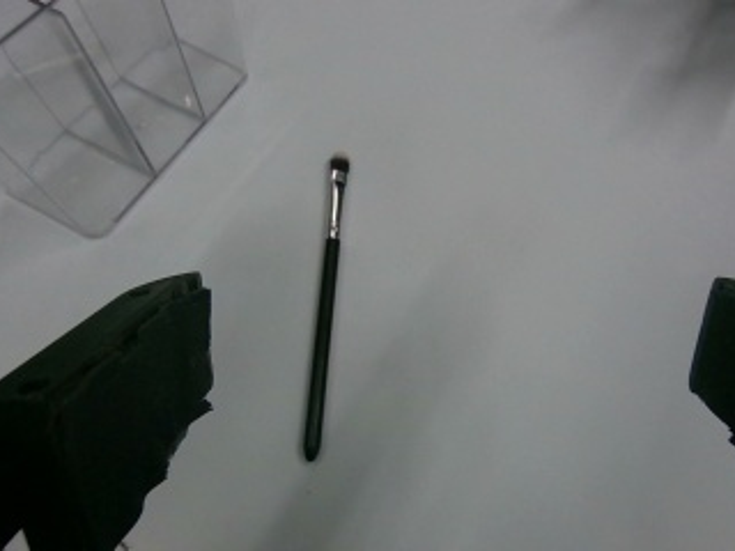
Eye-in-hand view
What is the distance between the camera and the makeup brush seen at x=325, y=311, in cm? Approximately 23.3 cm.
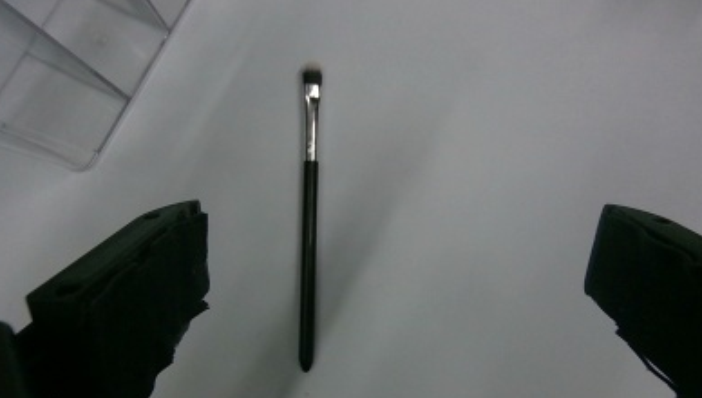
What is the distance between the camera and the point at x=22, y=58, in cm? Approximately 19.3 cm.
